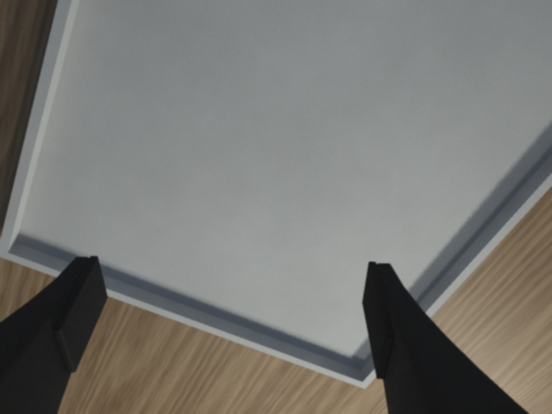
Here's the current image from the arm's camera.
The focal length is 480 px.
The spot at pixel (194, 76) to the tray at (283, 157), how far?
0.052m
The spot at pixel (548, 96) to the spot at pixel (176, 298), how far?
0.204m
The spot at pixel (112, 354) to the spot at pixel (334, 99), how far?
0.204m
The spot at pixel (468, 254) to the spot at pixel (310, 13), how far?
0.139m
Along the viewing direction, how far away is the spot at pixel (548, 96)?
0.199m
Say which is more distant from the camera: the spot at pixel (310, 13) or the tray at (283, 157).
The tray at (283, 157)
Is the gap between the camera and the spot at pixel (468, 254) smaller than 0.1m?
No
